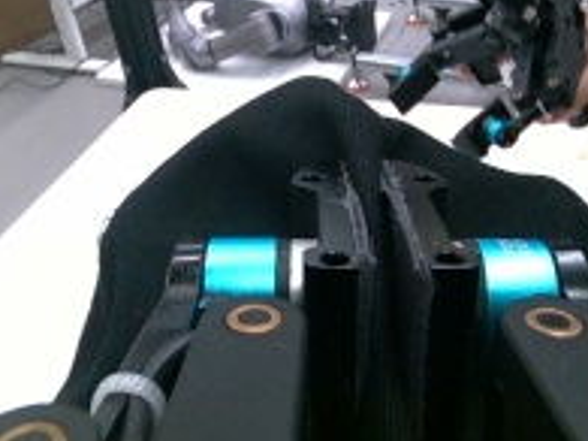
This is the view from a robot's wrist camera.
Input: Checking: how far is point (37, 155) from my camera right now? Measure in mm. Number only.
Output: 1976
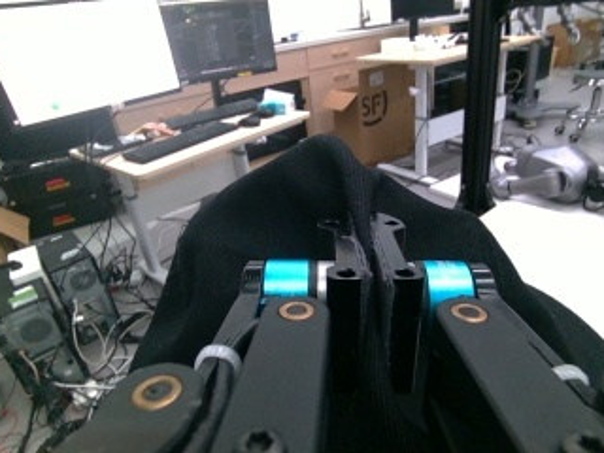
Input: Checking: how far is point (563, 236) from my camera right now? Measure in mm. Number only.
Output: 689
